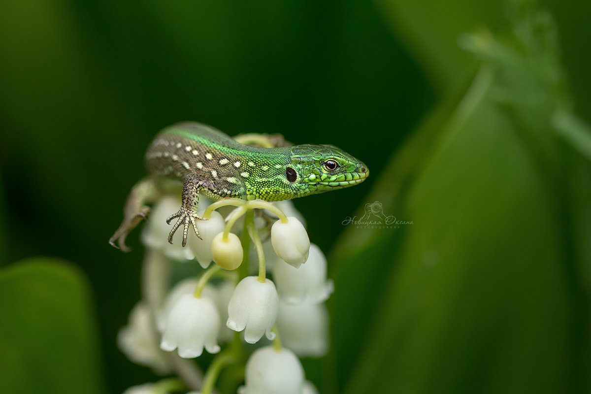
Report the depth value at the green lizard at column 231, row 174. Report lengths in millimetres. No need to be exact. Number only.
97
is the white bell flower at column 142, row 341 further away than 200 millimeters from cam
No
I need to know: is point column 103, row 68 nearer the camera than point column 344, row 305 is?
No
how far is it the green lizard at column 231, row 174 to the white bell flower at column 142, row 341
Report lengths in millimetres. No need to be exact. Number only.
31
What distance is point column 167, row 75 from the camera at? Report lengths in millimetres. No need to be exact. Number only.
143
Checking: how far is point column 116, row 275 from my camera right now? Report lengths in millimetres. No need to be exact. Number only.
149
